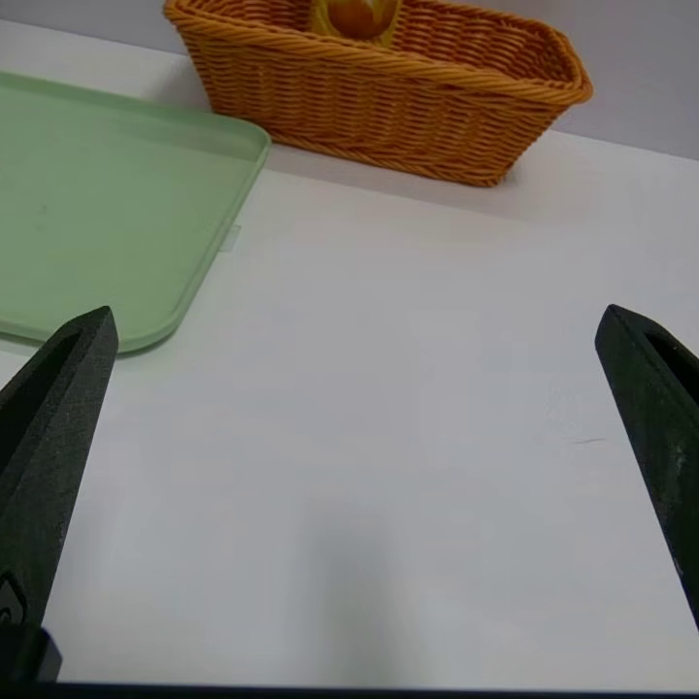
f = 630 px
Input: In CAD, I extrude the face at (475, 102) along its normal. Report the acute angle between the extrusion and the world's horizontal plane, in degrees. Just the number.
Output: 30
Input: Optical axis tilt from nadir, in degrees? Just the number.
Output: 50
